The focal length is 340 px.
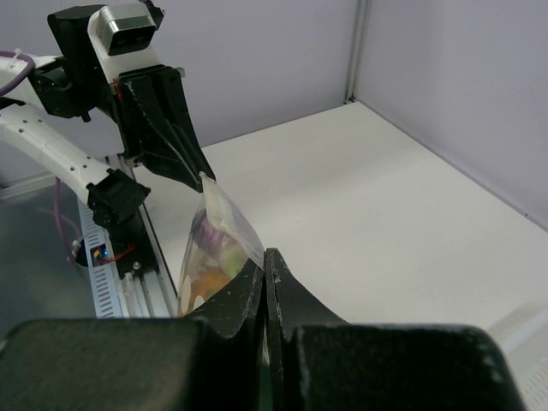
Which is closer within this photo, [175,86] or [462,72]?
[175,86]

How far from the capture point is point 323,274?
60.9 cm

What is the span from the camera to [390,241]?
661 millimetres

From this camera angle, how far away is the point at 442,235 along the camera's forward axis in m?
0.671

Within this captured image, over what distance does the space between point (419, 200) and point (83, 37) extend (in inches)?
26.60

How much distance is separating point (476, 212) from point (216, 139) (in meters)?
0.696

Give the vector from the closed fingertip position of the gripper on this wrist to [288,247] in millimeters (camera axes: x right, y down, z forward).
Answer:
(33, 55, 506)

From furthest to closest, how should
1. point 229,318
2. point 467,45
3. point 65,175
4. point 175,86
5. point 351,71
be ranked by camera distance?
1. point 351,71
2. point 467,45
3. point 65,175
4. point 175,86
5. point 229,318

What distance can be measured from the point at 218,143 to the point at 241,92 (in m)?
0.159

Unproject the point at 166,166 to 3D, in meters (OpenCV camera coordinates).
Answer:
(-0.115, -0.045, 0.358)

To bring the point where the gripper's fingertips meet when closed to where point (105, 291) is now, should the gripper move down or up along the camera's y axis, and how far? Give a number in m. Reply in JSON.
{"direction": "down", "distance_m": 0.125}

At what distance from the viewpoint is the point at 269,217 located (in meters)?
0.709

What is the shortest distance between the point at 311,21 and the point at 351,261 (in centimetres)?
65.5

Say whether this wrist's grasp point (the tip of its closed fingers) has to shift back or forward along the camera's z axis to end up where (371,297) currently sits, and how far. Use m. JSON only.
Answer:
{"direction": "forward", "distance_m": 0.425}

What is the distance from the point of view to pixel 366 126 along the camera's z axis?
37.77 inches

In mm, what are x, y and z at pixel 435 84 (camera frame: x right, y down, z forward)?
(397, -305, 817)

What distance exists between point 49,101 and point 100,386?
1.592ft

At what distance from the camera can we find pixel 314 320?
74 mm

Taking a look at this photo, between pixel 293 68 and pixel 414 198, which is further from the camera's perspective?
pixel 293 68

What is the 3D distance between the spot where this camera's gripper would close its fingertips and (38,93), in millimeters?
427

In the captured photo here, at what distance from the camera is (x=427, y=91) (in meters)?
0.844

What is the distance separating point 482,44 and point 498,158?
24.4 cm

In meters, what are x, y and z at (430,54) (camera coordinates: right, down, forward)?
(0.377, -0.372, 0.801)

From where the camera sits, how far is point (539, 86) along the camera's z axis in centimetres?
62.1

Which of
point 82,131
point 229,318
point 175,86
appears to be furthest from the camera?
point 82,131

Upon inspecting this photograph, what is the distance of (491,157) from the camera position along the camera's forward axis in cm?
75.0

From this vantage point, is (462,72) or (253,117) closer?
(462,72)
